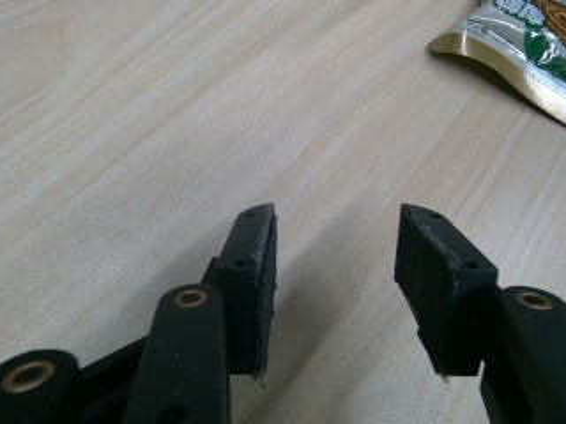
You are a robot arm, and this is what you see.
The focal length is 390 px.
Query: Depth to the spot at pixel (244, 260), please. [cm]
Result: about 7.6cm
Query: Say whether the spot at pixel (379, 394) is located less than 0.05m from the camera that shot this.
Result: no
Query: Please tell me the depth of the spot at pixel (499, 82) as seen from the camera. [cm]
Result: about 17.4cm
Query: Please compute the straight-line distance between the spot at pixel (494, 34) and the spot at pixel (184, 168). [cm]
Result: about 14.6cm
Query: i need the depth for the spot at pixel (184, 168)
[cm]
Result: about 14.2cm
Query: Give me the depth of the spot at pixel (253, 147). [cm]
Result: about 14.8cm
